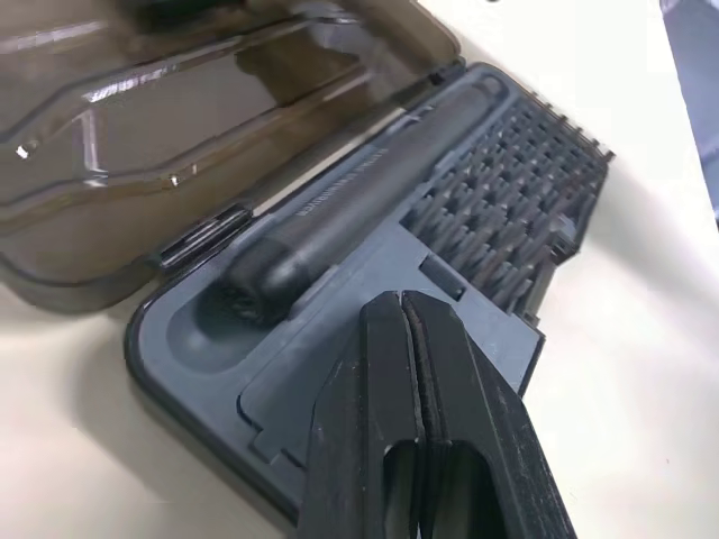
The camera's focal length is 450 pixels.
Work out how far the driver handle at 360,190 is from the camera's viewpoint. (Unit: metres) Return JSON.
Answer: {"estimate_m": 0.129}
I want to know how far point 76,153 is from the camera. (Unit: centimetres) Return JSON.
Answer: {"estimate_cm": 11.9}
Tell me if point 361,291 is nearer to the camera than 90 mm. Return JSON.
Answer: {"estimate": false}
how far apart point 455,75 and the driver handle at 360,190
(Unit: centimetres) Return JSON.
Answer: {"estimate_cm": 10.7}
